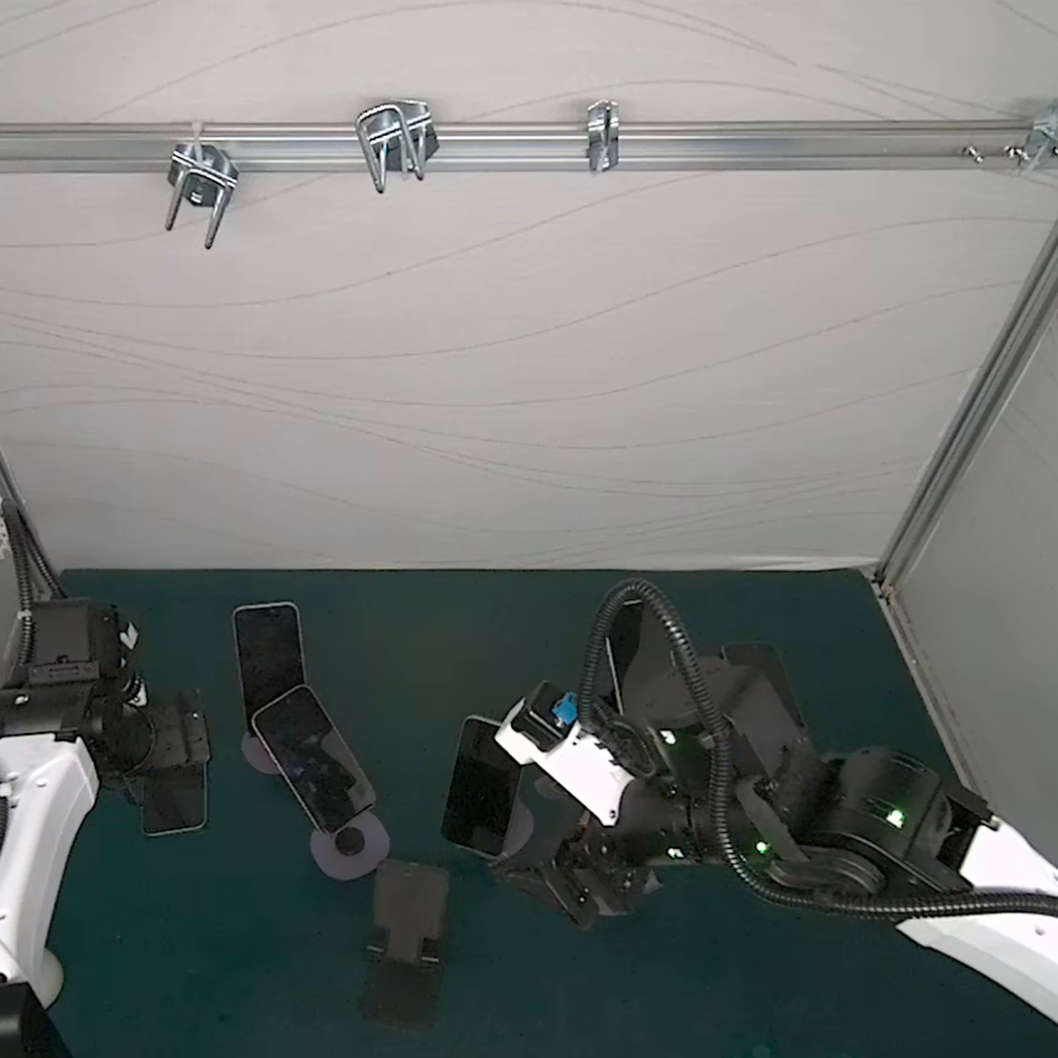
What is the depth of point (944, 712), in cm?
116.2
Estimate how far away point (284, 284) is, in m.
0.942
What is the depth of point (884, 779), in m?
0.468
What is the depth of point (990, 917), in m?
0.428
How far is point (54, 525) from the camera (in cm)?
120.0
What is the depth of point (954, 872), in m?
0.437
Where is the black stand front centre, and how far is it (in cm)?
(406, 997), 87.1 cm
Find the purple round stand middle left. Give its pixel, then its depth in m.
(358, 849), 0.975 m
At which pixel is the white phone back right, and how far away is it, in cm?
(652, 696), 51.3 cm
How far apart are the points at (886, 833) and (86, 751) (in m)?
0.467
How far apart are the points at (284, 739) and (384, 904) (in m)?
0.193
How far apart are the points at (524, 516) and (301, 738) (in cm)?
47.1
